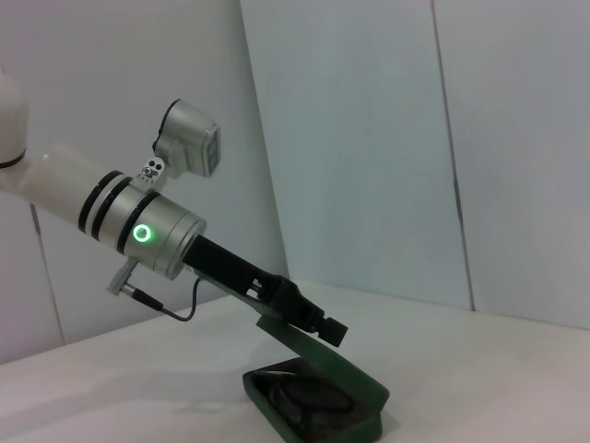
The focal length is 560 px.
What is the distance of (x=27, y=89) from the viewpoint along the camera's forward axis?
2.430 ft

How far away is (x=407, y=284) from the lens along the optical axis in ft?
2.383

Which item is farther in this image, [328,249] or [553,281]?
[328,249]

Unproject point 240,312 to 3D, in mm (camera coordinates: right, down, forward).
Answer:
(-88, 128, 797)

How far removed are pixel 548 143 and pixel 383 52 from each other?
23.2cm

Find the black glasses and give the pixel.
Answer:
[310, 399]

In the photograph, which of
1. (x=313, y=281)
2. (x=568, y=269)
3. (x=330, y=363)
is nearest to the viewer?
(x=330, y=363)

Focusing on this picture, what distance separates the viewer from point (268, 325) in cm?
43.8

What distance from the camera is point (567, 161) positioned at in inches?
20.17

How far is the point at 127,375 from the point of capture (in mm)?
615

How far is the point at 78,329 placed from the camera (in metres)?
0.797

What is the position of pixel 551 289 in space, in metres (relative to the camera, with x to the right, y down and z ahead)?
(0.248, 0.066, 0.559)

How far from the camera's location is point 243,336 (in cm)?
68.7

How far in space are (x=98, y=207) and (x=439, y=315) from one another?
1.379ft

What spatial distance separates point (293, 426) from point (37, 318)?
50.4cm

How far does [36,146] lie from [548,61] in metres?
0.626

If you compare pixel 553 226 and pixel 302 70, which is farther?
pixel 302 70

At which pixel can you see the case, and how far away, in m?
(355, 414), 0.404 m

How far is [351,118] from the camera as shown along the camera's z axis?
2.418 feet
